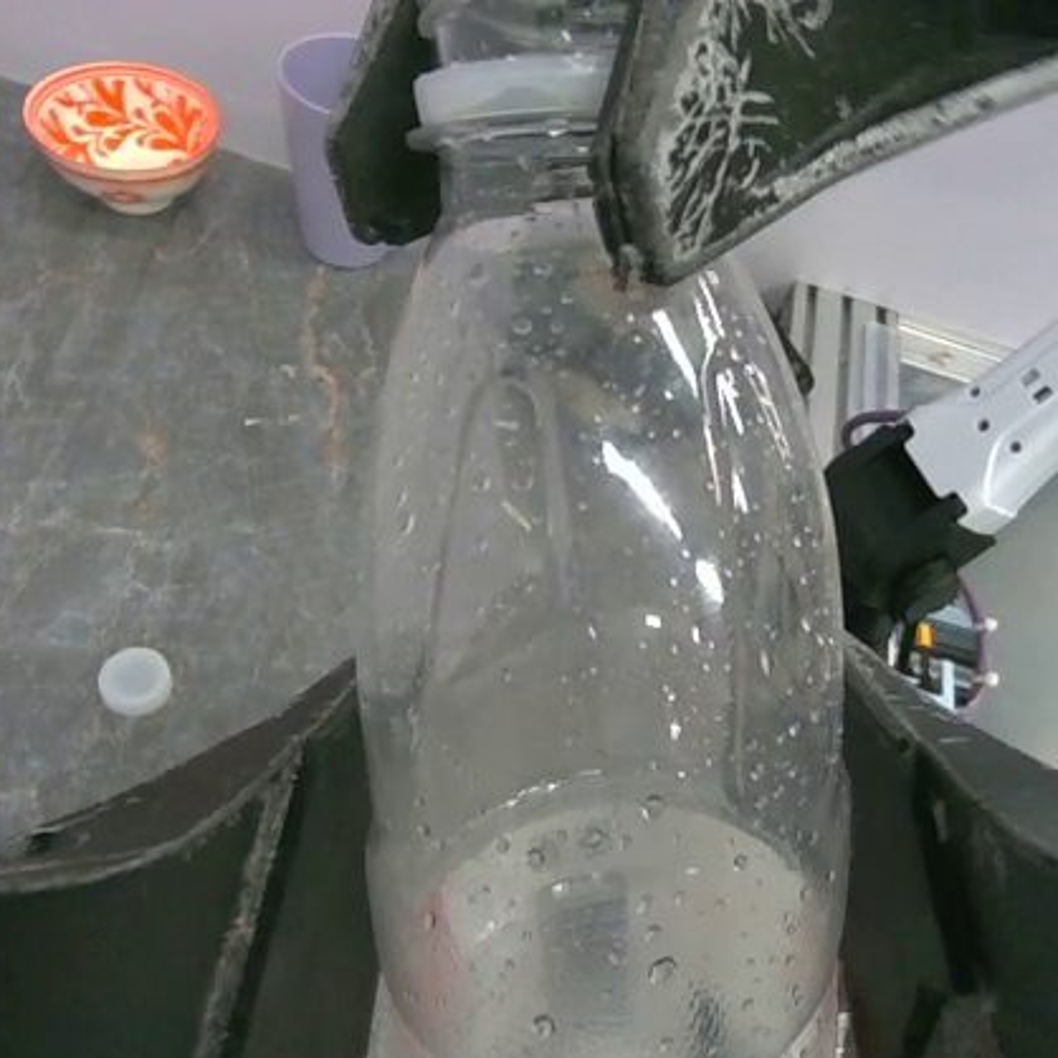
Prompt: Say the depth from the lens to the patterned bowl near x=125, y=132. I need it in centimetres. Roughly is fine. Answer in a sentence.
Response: Seen from the camera, the patterned bowl near x=125, y=132 lies at a depth of 67 centimetres.

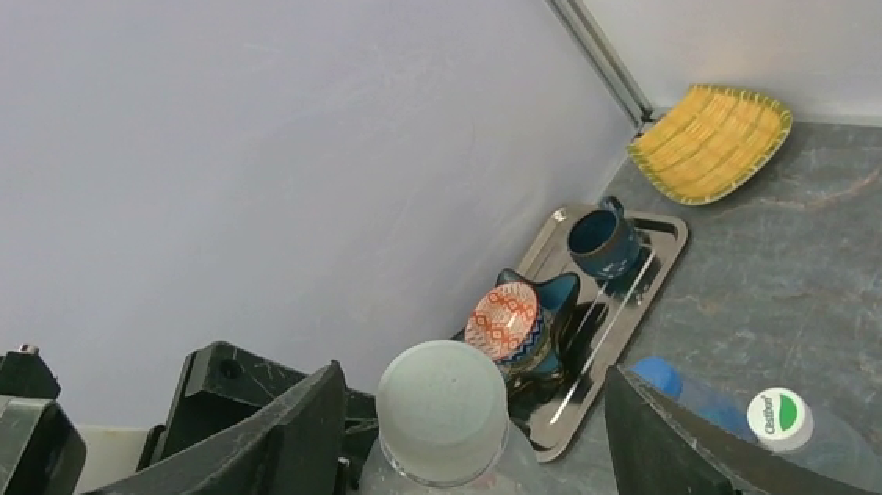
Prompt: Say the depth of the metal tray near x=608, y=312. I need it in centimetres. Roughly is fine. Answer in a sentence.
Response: Seen from the camera, the metal tray near x=608, y=312 lies at a depth of 77 centimetres.

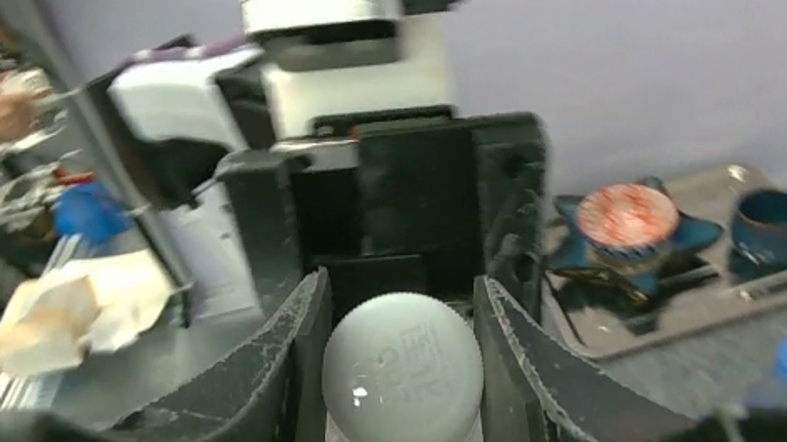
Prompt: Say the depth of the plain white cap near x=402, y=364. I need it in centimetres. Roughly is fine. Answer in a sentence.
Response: Seen from the camera, the plain white cap near x=402, y=364 lies at a depth of 14 centimetres.

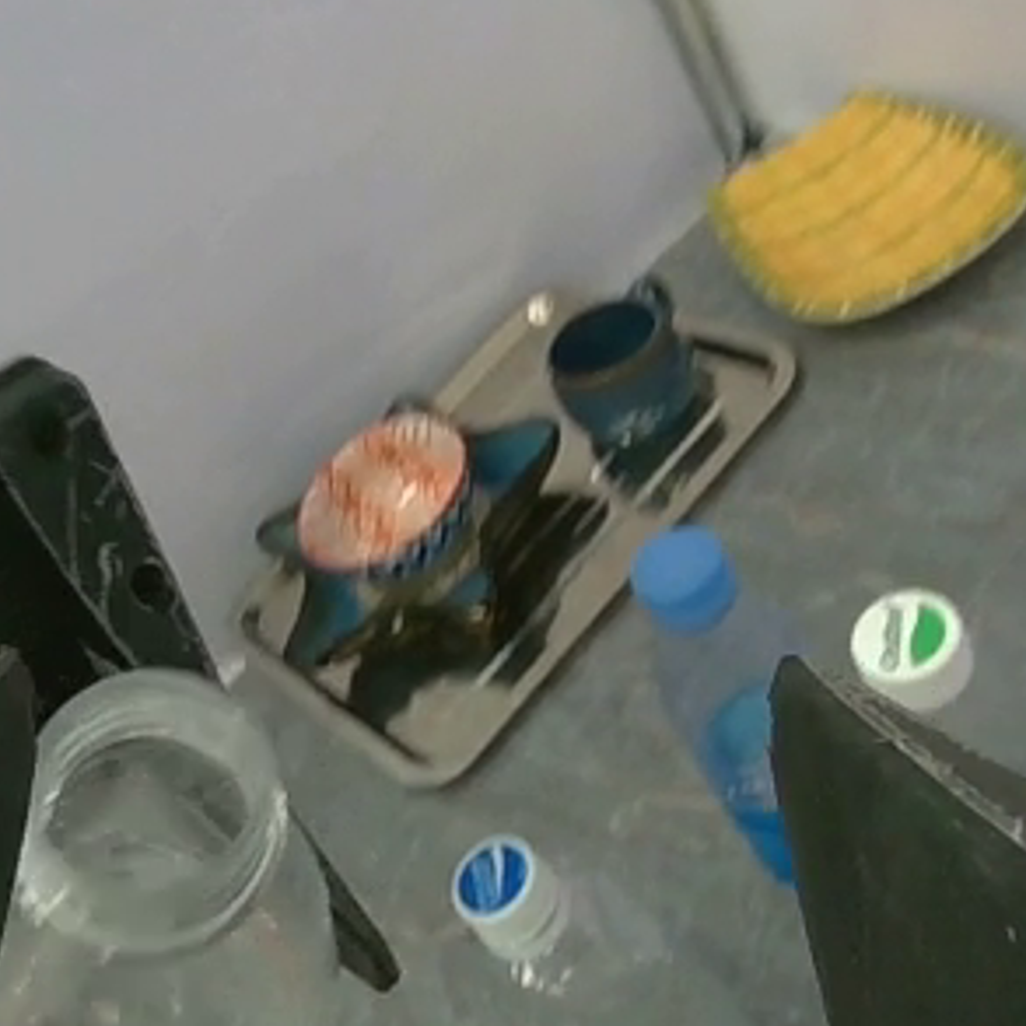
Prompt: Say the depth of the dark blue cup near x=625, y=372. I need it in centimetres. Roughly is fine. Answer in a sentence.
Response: Seen from the camera, the dark blue cup near x=625, y=372 lies at a depth of 80 centimetres.

